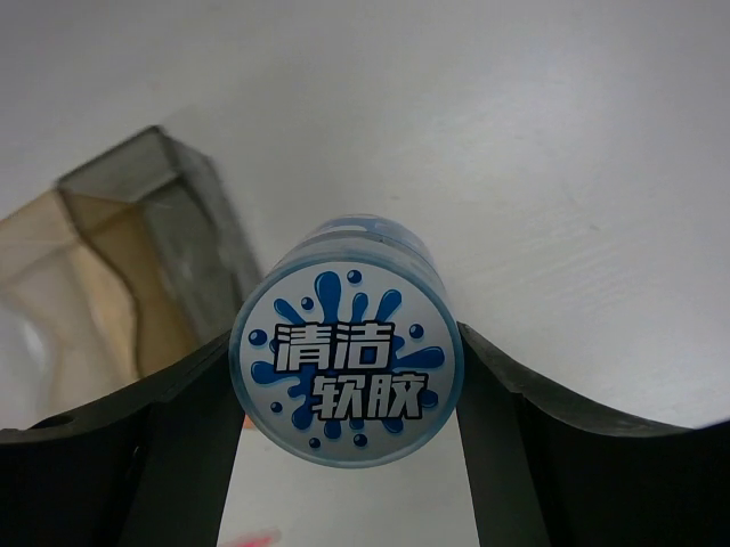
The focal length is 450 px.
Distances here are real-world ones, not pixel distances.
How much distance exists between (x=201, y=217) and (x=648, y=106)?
302 mm

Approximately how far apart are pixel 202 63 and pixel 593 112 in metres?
0.269

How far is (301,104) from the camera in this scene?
31.1 centimetres

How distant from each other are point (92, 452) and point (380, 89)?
284mm

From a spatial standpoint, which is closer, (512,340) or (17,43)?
(512,340)

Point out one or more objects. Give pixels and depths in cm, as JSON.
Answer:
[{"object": "round blue-white roll", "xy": [347, 370], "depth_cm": 11.9}]

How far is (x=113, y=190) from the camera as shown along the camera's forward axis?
11.80 inches

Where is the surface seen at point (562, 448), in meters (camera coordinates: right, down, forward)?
(0.027, 0.024, 0.063)

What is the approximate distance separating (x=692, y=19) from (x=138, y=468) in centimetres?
33.9

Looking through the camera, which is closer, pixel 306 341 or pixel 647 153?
pixel 306 341

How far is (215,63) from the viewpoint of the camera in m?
0.324

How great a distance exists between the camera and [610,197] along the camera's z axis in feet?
0.886

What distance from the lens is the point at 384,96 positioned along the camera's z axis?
0.298 m

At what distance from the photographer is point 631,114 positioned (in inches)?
10.44

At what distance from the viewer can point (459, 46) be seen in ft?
0.936

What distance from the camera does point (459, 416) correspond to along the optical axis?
132 millimetres

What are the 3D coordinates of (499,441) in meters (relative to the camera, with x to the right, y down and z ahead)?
(0.027, 0.034, 0.093)

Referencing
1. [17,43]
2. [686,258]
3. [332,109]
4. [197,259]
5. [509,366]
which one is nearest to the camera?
[509,366]
